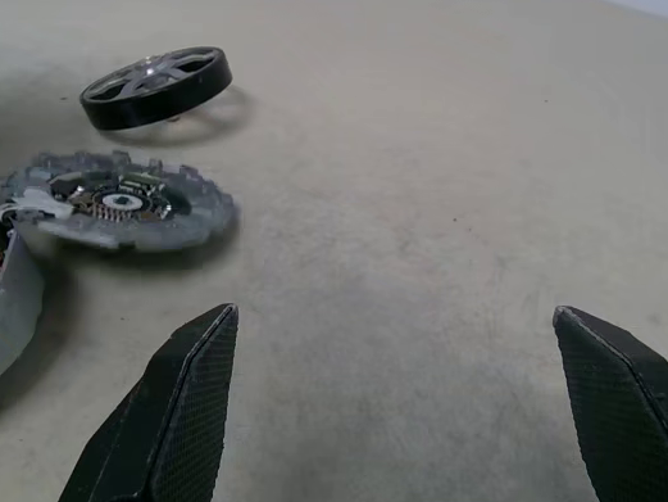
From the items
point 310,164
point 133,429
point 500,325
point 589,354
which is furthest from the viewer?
point 310,164

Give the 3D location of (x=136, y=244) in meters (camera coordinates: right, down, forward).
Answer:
(-0.070, -0.002, 0.181)

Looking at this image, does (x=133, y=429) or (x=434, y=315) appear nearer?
(x=133, y=429)

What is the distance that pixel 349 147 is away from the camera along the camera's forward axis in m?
0.266

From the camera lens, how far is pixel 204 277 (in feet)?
0.616

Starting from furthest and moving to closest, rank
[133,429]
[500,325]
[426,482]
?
[500,325]
[426,482]
[133,429]

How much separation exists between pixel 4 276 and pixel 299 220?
0.356 feet

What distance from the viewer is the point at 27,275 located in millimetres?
163

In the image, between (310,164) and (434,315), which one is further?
(310,164)

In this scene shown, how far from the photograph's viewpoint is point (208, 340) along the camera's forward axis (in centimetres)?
8.7

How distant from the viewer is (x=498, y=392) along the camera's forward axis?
0.516ft

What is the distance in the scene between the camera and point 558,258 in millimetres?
207

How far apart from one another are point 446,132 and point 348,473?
204 millimetres

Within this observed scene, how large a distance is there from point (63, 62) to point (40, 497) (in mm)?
281

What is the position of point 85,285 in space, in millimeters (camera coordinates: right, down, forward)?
(-90, 12, 183)

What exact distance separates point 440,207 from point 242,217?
88mm

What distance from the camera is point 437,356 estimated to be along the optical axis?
166mm

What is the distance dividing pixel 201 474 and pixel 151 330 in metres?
0.099

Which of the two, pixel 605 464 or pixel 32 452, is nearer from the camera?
pixel 605 464

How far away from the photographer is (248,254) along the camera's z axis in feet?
0.650

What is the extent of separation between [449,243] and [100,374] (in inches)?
5.42

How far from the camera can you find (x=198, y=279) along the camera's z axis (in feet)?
0.614

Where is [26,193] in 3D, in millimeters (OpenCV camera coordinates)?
(-112, -21, 185)
